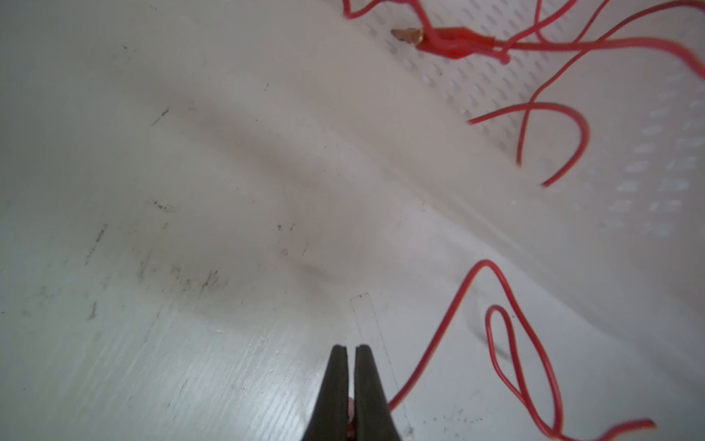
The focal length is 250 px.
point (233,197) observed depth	13.6 cm
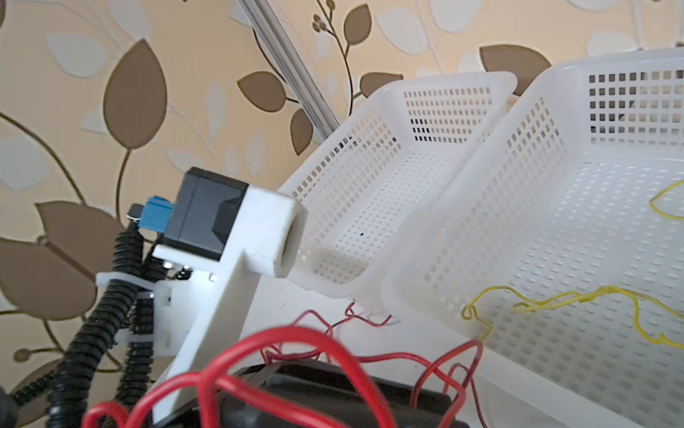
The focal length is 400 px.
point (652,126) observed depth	38.5 cm
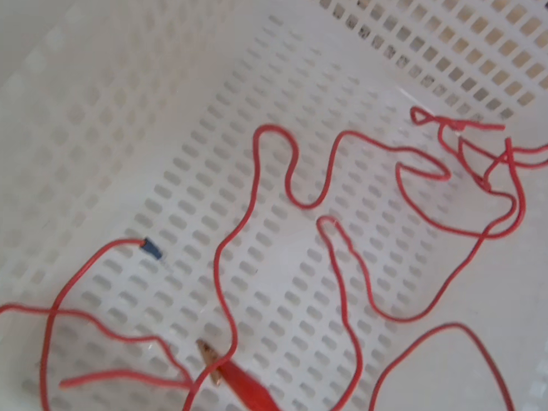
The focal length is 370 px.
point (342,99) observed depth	25.5 cm
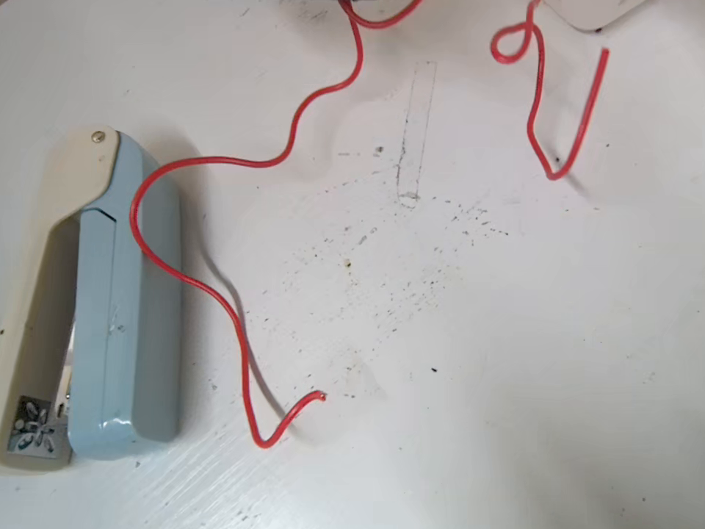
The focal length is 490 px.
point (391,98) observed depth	28.1 cm
